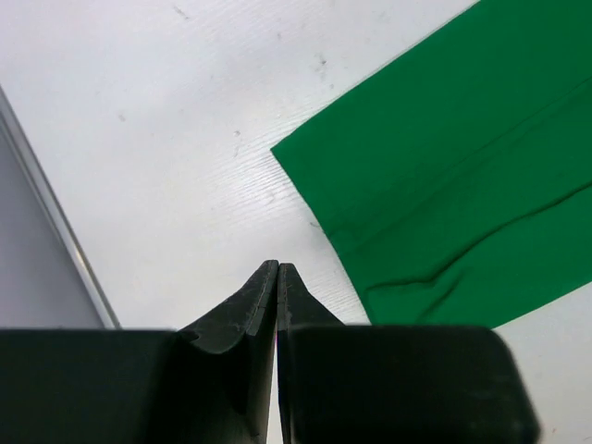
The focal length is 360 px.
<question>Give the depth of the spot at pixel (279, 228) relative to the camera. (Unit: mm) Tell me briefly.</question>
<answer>Around 332 mm.</answer>
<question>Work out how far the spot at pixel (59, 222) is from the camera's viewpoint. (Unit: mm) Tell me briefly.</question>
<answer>Depth: 382 mm.</answer>
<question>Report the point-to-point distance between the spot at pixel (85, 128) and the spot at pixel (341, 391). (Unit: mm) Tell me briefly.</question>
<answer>About 389 mm, straight-line.</answer>
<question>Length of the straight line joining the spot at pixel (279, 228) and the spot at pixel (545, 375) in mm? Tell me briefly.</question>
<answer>Roughly 272 mm.</answer>
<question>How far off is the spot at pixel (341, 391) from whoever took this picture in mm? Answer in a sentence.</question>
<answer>The depth is 32 mm.</answer>
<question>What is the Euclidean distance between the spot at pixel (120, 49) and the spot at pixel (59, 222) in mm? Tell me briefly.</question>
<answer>Looks like 190 mm.</answer>
